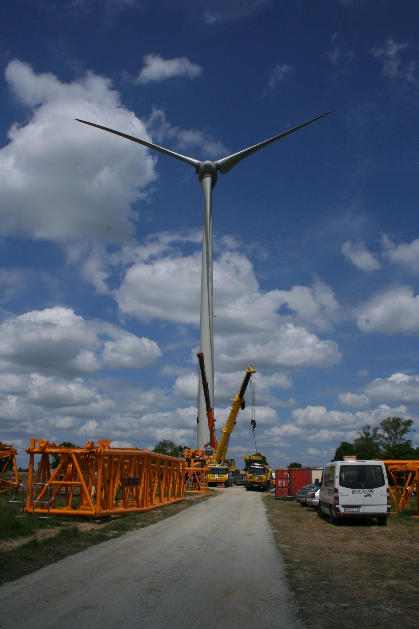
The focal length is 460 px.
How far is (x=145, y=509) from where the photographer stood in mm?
18109

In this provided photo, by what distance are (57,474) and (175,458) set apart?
32.9ft

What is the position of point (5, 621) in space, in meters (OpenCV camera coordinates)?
(-2.48, 3.73, 5.61)

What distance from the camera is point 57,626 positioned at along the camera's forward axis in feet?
18.0

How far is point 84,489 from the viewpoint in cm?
1446

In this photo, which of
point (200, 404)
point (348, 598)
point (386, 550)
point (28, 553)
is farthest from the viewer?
point (200, 404)

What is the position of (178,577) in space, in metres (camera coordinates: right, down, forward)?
(-0.55, 4.58, 8.05)

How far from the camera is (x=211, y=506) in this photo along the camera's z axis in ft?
78.5

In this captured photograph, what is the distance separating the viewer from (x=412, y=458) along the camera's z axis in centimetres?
6850

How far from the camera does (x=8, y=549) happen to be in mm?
9578

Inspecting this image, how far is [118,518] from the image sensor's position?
1577 centimetres

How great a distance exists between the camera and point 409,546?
39.1 feet

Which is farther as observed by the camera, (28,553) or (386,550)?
(386,550)

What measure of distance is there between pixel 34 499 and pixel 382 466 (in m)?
12.2

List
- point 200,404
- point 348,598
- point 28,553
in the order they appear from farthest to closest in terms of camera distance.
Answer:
1. point 200,404
2. point 28,553
3. point 348,598

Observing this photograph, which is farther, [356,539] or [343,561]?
[356,539]

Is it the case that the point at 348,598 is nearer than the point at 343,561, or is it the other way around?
the point at 348,598

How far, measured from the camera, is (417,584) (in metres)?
7.92

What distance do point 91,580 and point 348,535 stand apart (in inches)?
354

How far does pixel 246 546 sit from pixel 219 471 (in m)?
33.8

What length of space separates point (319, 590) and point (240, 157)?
50119 mm

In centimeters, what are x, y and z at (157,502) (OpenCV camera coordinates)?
(-246, 885, 2181)

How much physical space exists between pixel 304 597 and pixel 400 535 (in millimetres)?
8466
